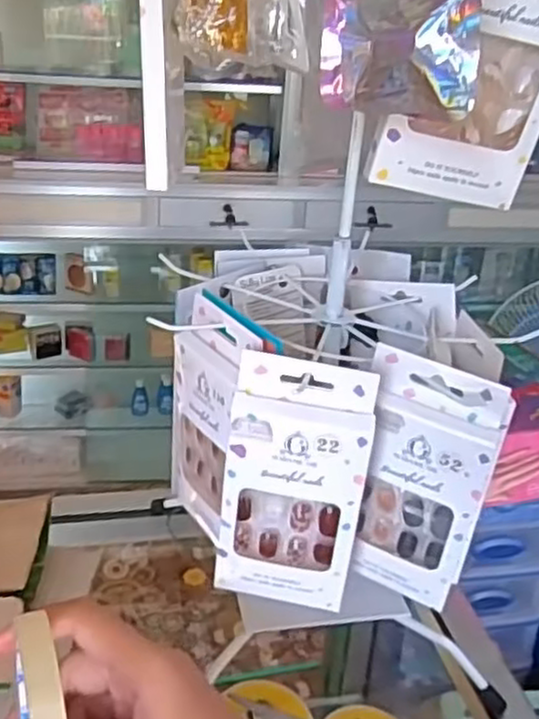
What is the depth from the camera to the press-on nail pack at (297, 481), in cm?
36.4
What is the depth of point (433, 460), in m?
0.366
